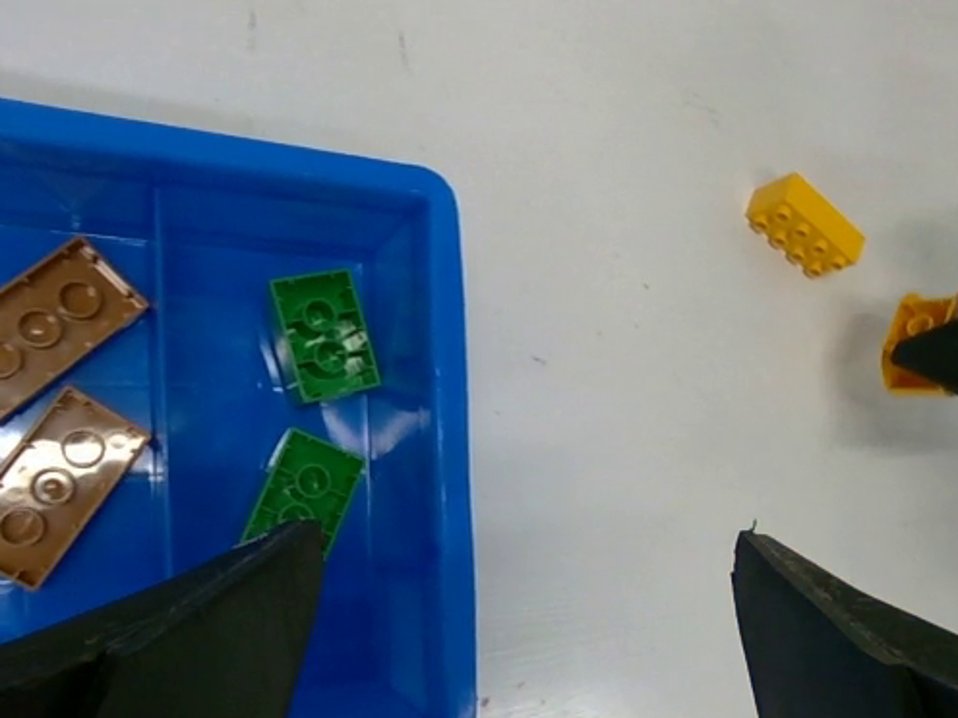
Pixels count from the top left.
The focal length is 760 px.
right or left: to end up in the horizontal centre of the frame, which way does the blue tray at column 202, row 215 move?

Right.

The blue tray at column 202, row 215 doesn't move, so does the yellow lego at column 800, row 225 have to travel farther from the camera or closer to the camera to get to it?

Closer.

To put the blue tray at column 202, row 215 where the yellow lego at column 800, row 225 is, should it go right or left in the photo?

Right.

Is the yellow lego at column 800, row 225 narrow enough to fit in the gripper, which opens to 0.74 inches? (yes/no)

No.

